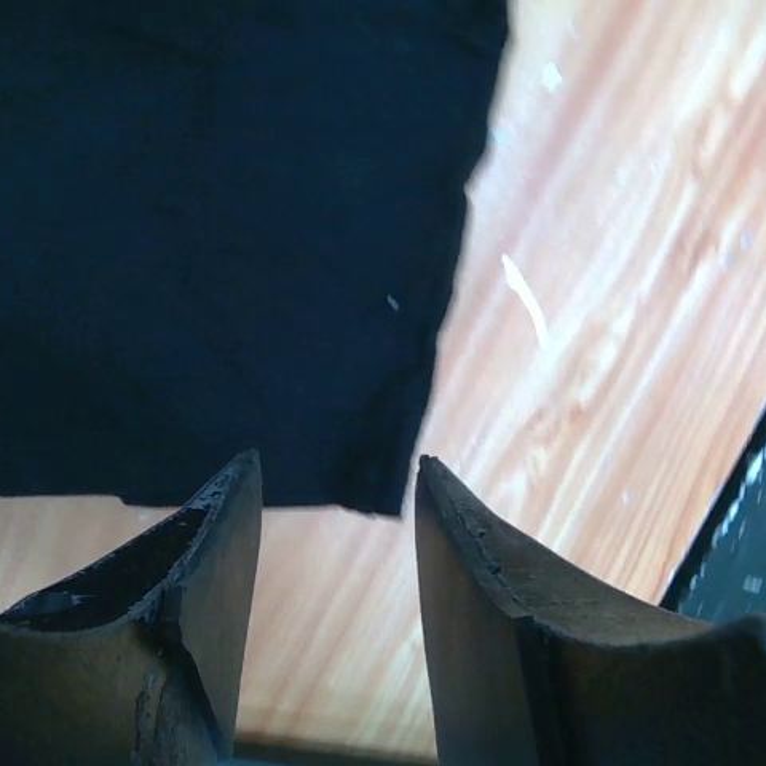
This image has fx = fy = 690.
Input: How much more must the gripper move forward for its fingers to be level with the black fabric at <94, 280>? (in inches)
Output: 2.6 in.
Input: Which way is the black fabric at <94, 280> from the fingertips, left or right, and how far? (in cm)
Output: 6.9 cm left.
